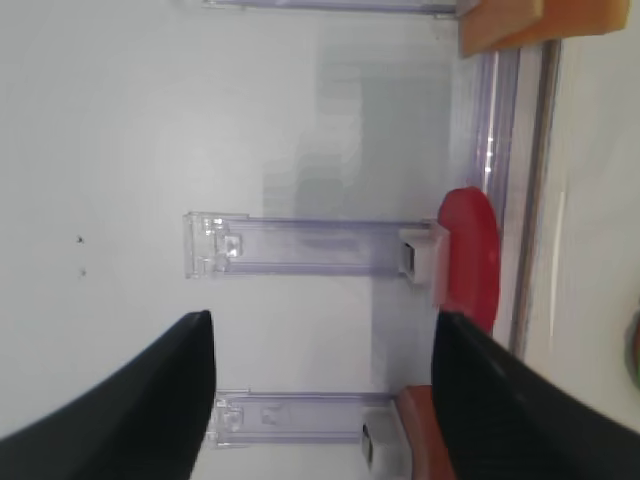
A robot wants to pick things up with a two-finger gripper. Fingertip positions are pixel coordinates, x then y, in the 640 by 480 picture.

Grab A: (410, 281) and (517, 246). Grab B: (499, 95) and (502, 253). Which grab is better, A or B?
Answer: A

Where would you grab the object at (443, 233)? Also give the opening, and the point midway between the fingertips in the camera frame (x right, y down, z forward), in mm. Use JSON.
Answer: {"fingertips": [[399, 280], [529, 238]], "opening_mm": 69, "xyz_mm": [73, 21, 251]}

